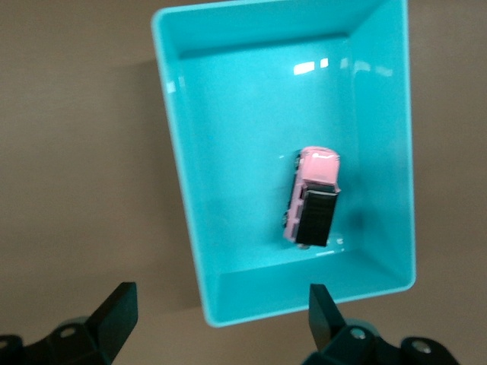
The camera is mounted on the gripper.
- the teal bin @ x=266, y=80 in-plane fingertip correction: 0.037 m to the right; 0.157 m up
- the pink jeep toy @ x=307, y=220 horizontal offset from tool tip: 0.083 m to the right
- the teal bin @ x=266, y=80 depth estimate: 0.337 m
